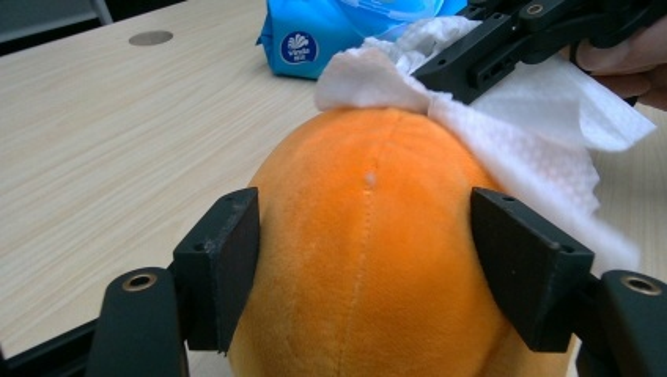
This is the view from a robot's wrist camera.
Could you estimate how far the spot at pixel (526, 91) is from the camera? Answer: 13.9cm
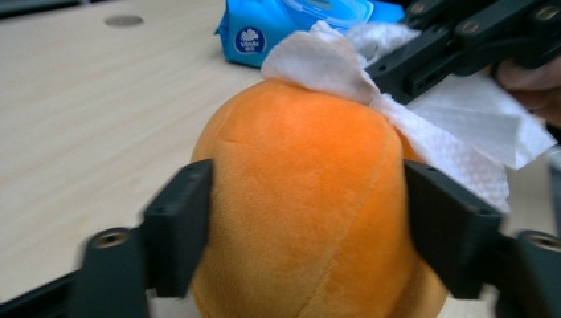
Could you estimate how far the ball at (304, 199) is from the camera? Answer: 7.7cm
